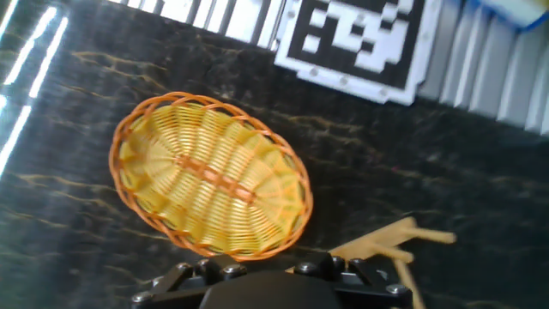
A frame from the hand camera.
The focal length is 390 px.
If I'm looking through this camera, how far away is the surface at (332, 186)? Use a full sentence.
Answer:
The camera sees the surface at (332, 186) at a depth of 17.7 in.
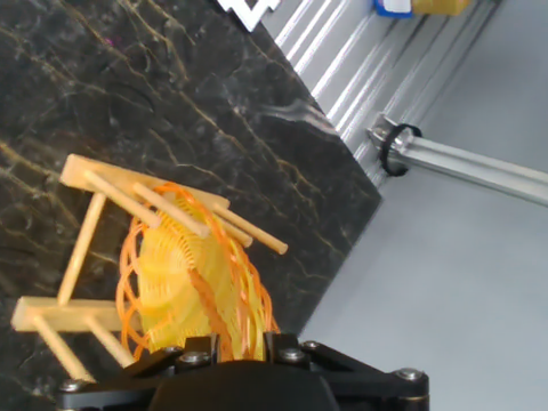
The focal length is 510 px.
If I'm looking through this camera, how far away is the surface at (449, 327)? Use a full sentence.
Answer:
The camera sees the surface at (449, 327) at a depth of 29.4 in.
